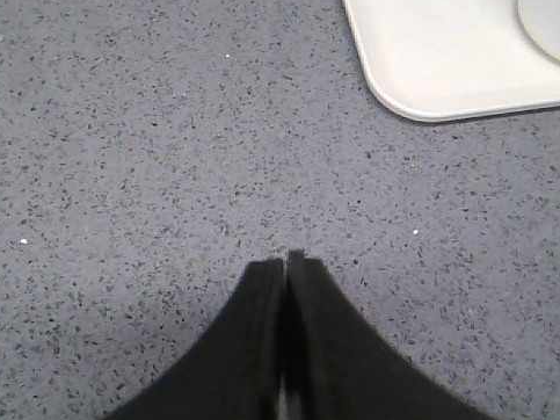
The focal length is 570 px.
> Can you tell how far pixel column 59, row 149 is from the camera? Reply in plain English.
That's 11.4 in.
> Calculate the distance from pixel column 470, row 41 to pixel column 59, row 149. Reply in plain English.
~9.4 in
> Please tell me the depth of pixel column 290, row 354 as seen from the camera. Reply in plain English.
3.9 in or so.
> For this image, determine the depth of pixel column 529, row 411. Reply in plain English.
About 10.0 in from the camera.
